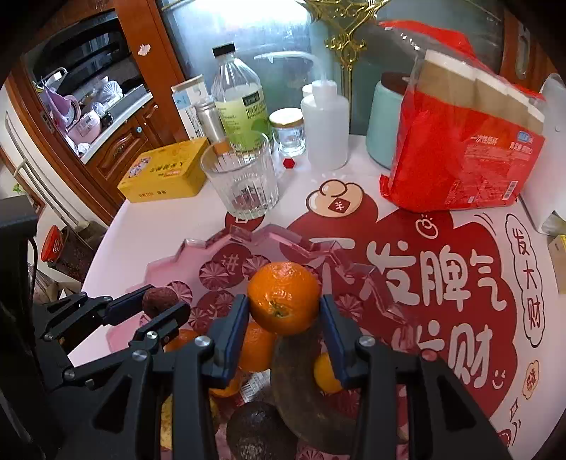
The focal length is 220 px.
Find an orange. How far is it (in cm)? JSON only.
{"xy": [283, 298], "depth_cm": 10.9}
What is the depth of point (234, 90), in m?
0.239
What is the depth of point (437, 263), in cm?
20.8
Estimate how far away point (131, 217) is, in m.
0.334
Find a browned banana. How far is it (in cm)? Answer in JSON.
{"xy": [304, 389], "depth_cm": 12.7}
